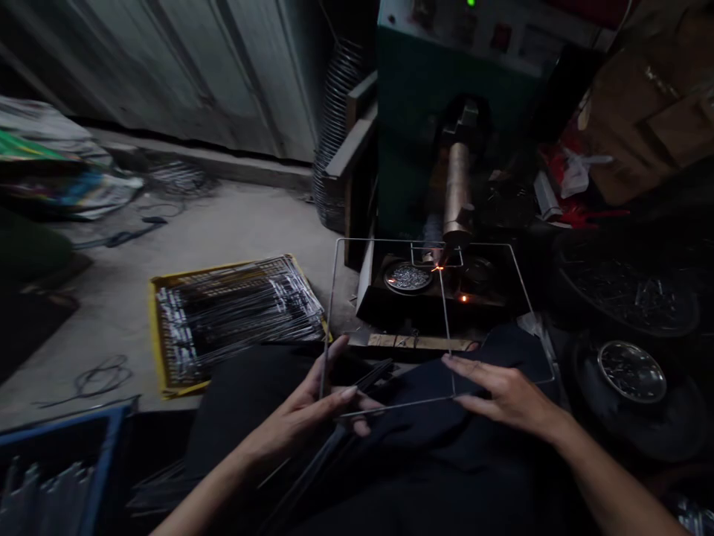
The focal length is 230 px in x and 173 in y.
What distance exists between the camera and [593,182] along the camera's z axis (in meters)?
0.620

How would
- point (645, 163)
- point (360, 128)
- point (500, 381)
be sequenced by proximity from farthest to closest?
1. point (645, 163)
2. point (360, 128)
3. point (500, 381)

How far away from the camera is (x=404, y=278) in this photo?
866 mm

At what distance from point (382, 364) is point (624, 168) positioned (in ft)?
3.884

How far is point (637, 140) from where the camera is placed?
0.510 m

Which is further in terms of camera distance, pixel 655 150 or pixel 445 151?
pixel 655 150

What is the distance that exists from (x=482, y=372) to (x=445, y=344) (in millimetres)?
639

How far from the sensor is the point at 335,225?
129.2 cm

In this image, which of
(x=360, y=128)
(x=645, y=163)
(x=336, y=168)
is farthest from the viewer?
(x=645, y=163)

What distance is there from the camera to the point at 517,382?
0.233 meters

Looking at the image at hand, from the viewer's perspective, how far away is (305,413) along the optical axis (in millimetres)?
295

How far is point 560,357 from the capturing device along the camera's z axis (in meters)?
0.501

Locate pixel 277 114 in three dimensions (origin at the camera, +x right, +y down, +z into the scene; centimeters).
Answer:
(-31.1, -87.8, 123.3)

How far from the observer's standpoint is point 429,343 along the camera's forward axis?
2.795 ft

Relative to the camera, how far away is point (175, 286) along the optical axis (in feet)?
3.364

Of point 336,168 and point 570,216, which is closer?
point 336,168

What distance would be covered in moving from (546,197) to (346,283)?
94.8 centimetres

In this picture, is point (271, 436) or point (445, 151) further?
point (445, 151)

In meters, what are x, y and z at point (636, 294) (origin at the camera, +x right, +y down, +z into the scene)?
(0.777, 0.104, 0.428)

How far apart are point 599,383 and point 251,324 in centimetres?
121.1

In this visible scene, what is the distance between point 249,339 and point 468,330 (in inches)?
30.77

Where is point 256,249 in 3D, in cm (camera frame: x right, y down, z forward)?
(-44.4, -11.7, 143.1)

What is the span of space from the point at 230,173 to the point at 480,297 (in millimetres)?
1478
